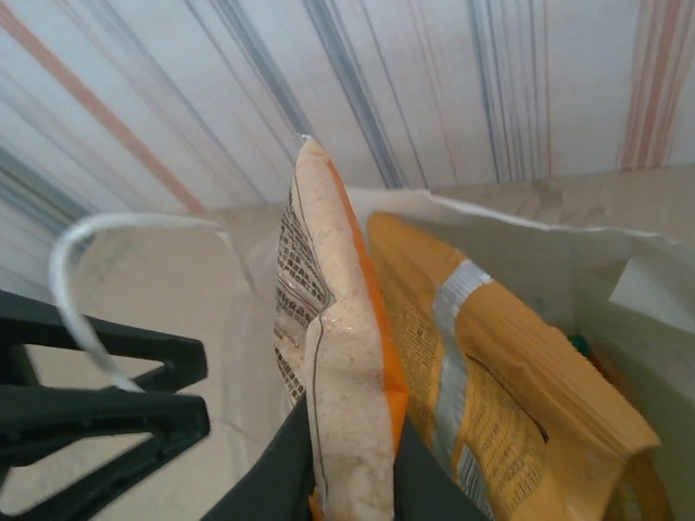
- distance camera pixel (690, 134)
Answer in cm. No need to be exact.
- Approximately 40 centimetres.
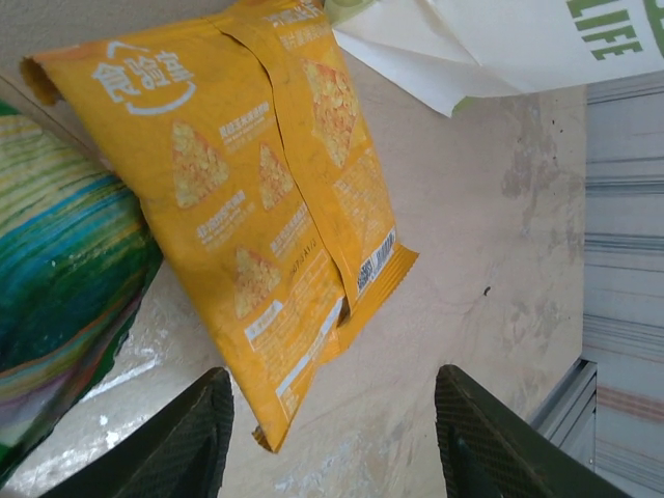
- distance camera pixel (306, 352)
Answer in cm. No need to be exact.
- Approximately 14 centimetres.
